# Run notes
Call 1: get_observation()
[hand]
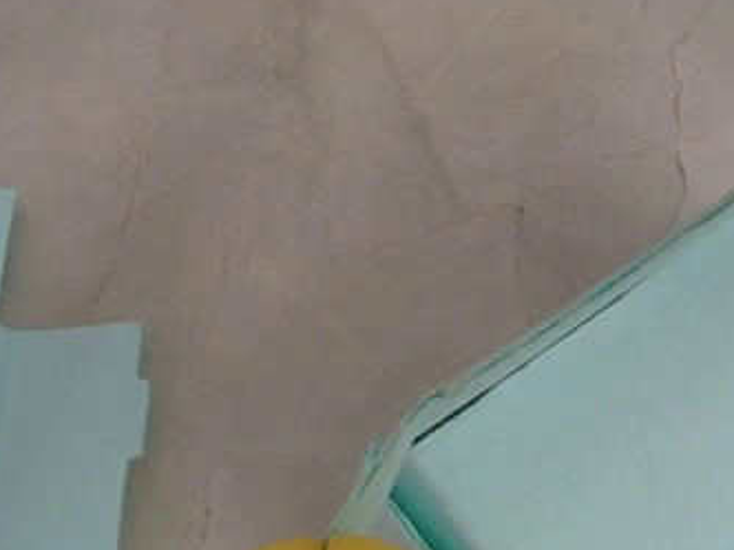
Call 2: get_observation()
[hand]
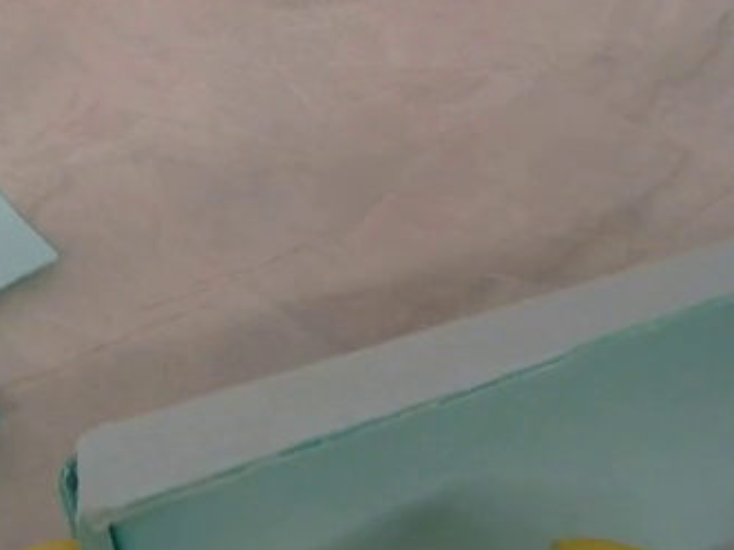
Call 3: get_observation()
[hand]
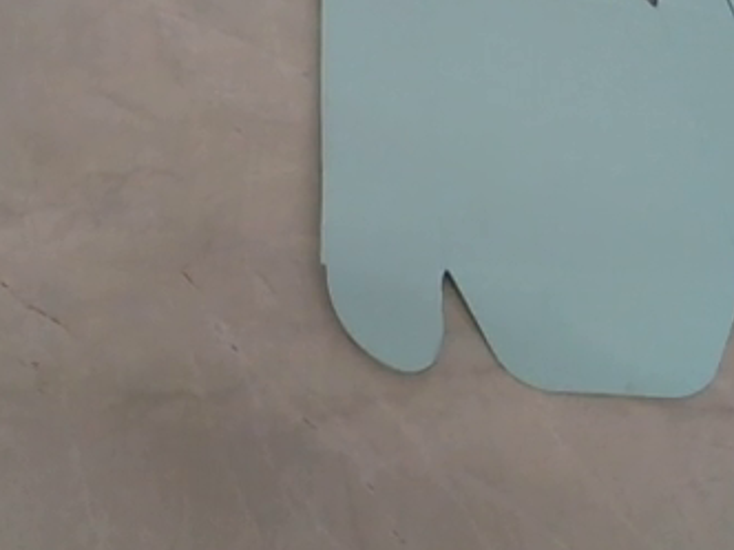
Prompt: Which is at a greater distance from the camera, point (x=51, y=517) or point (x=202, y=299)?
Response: Point (x=202, y=299)

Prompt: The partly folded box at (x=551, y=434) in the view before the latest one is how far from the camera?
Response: About 11.3 cm

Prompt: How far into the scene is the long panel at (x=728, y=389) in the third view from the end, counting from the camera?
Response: About 13.2 cm

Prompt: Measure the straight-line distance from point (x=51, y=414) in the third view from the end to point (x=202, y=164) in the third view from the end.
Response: About 8.4 cm

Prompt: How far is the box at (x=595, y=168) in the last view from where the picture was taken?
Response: About 31.8 cm

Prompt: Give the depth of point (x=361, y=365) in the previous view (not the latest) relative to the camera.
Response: About 9.2 cm

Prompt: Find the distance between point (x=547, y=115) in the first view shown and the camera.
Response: About 27.4 cm

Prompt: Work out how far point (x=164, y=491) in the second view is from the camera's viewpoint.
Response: About 7.3 cm

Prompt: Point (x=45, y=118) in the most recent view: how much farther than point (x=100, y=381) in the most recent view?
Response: About 4.6 cm

